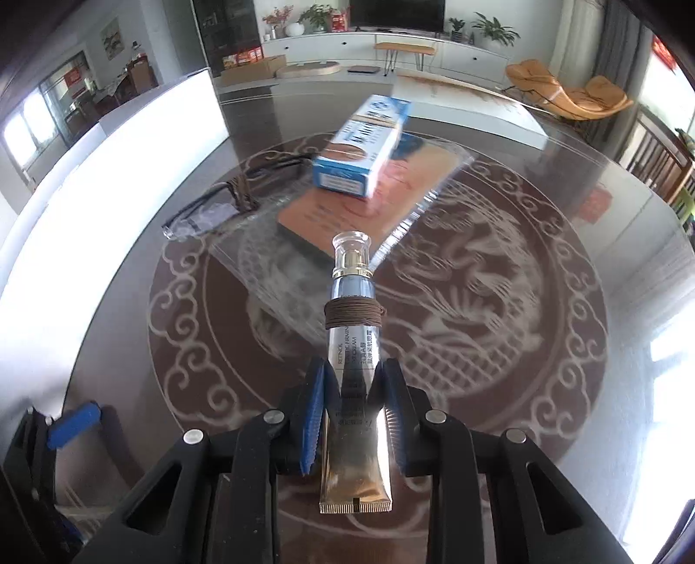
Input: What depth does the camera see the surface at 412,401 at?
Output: Looks like 8.7 cm.
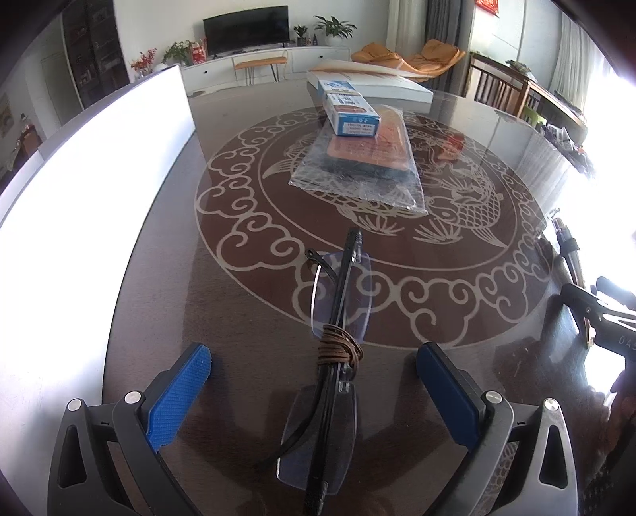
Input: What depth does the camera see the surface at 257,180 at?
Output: Looks like 18.6 cm.
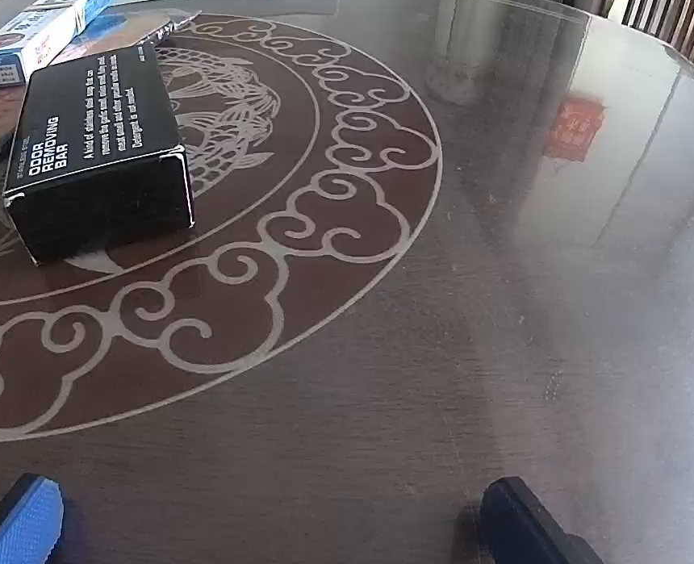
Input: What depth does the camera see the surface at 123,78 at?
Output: Looks like 17.0 cm.
